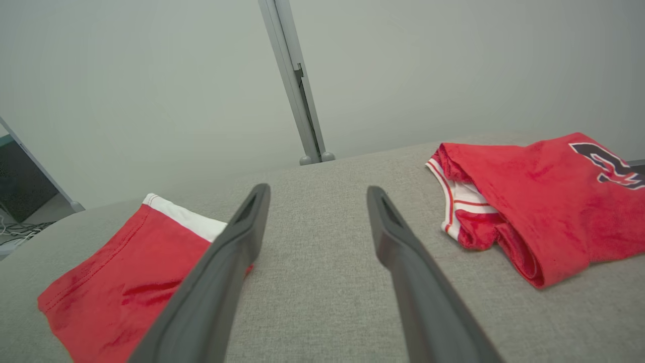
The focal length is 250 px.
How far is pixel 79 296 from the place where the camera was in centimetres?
22.1

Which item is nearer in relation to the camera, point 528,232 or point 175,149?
point 528,232

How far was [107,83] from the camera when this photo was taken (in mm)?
688

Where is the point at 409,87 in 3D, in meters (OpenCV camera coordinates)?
(0.230, -0.233, 0.631)

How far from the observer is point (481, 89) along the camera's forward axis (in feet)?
2.03

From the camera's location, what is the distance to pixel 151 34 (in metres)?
0.61

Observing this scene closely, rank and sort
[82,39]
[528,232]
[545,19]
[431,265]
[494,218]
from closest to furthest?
1. [431,265]
2. [528,232]
3. [494,218]
4. [545,19]
5. [82,39]

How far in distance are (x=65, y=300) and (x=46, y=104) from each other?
88.7cm

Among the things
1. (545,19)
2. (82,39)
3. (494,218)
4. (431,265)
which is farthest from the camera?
(82,39)

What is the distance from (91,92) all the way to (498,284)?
1.02m

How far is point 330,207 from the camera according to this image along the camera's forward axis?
12.68 inches

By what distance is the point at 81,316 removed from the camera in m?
0.21

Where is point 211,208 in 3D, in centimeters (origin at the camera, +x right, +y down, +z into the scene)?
(-17.3, 4.9, 39.1)

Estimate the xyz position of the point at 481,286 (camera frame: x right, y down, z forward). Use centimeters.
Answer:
(13.1, 8.8, 19.6)

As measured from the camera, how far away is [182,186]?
86.0 centimetres

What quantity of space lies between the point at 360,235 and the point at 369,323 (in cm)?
9.3

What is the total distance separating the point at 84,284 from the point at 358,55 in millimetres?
636

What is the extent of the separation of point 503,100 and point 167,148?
984 millimetres

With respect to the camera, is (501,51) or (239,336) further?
(501,51)

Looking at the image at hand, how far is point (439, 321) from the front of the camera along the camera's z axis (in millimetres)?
56

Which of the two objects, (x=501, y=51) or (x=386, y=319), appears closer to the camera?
(x=386, y=319)

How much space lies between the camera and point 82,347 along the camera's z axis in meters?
0.19

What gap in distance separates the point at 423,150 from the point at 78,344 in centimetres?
46.8
